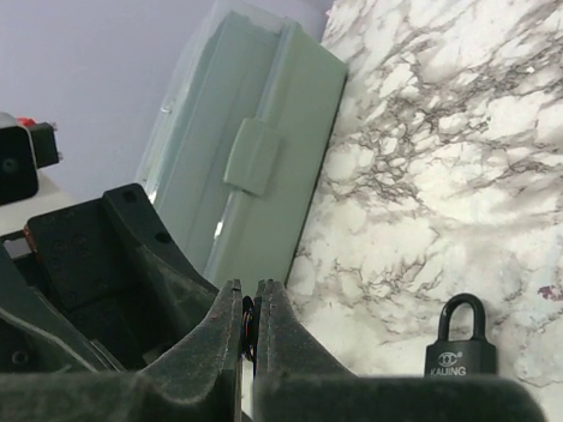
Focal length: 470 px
Estimate how far from the lens the point at (99, 47) is. [centimetres]
Around 74.4 cm.

Estimate how far from the lens the point at (450, 172) is. [centimetres]
Around 43.9 cm.

Estimate how far from the lens the point at (249, 251) is. [centimetres]
Around 60.1 cm.

Estimate how far from the lens the point at (47, 285) is. [centimetres]
Around 21.6 cm.

Estimate how far from the lens the point at (293, 26) is. [centimetres]
Around 64.3 cm.

Estimate how far from the lens the point at (191, 196) is. [centimetres]
Around 58.4 cm.

What is the direct line distance between the point at (99, 47) and the point at (450, 172) (centimetres)?
Around 58.1 cm.

